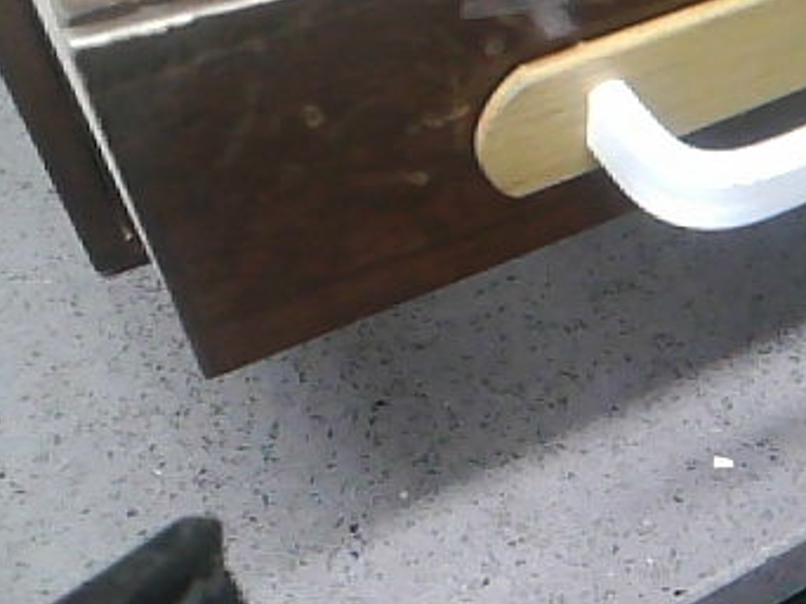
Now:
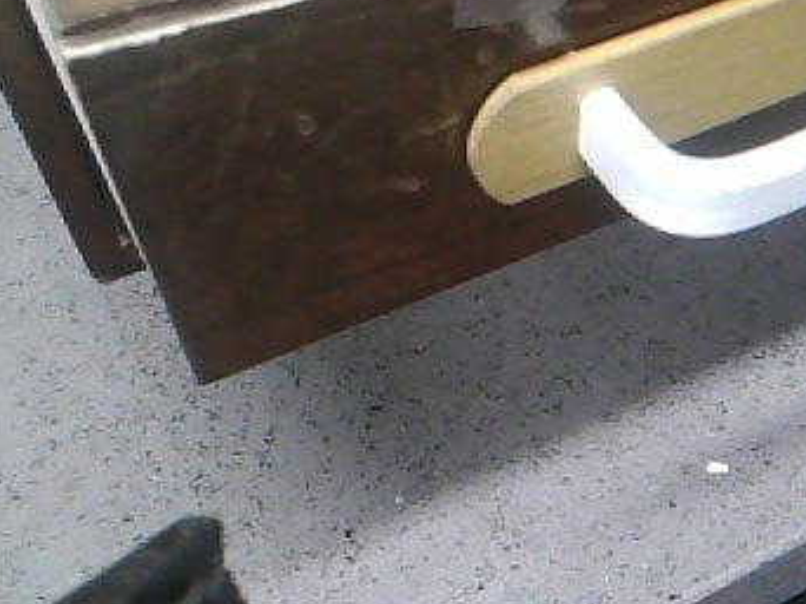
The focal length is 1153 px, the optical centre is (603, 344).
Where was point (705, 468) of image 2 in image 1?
[711, 463]
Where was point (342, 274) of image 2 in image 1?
[349, 267]
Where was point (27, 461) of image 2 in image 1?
[30, 455]
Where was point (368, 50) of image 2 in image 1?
[376, 41]
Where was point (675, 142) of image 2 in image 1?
[684, 135]
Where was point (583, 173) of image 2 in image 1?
[591, 166]
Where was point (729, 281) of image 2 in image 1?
[734, 276]
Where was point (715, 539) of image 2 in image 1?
[720, 534]
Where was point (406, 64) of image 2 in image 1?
[414, 55]
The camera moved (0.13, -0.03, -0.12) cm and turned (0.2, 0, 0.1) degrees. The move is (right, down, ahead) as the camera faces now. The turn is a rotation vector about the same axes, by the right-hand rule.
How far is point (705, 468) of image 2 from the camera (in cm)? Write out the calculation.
In image 1: (711, 463)
Lens distortion: small
Without the rotation = (711, 463) rotated by (-0.2, 0, -0.1) degrees = (711, 467)
Disparity in x = 711 − 705 = 6 px, too small to triangulate
Estimated depth ≈ 32.7 cm
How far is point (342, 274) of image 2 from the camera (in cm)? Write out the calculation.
In image 1: (349, 267)
Lens distortion: small
Without the rotation = (349, 267) rotated by (-0.2, 0, -0.1) degrees = (349, 271)
Disparity in x = 349 − 342 = 7 px, too small to triangulate
Estimated depth ≈ 20.4 cm
